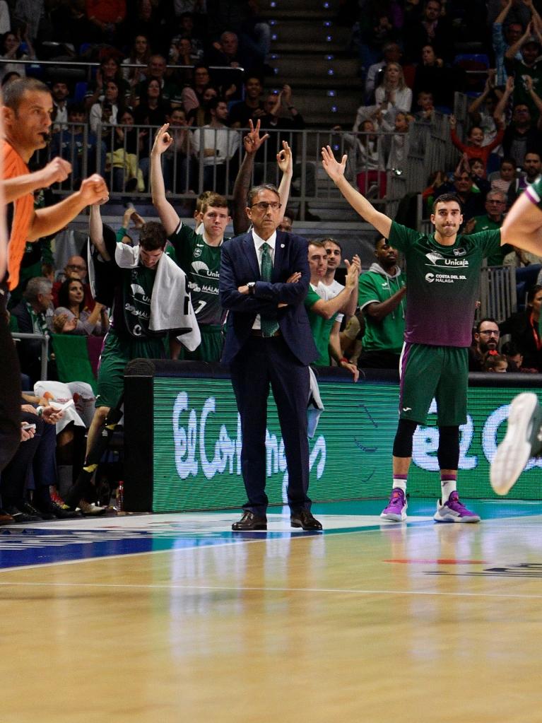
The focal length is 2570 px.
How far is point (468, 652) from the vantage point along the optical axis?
7129 millimetres

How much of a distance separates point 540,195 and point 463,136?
1058 inches

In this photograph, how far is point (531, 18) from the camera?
38687 mm

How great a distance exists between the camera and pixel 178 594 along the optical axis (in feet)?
31.8

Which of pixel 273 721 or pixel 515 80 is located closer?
pixel 273 721

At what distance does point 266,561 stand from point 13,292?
14335mm

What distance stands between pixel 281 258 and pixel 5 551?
12.8 feet

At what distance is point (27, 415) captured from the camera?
1739 centimetres

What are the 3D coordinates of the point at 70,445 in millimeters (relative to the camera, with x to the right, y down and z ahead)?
(-1548, 649, 19828)

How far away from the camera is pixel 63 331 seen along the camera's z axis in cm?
2287

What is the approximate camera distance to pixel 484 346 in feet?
85.9

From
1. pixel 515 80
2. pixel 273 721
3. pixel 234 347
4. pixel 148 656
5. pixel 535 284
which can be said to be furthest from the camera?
pixel 515 80

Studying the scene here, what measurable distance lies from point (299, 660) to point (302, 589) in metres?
3.26

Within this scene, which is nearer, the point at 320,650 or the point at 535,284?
the point at 320,650

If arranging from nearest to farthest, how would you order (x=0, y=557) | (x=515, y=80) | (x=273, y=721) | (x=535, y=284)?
(x=273, y=721) < (x=0, y=557) < (x=535, y=284) < (x=515, y=80)

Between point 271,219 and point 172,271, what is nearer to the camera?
point 271,219

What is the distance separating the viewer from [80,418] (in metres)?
19.9

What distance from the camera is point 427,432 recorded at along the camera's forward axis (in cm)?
2459

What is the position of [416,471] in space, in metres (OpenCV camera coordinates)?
(1.39, 1.05, 24.62)

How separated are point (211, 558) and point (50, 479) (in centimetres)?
584

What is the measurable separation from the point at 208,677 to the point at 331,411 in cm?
1650

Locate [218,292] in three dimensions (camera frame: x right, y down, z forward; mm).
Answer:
(-405, -531, 19922)

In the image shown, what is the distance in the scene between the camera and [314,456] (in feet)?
73.9
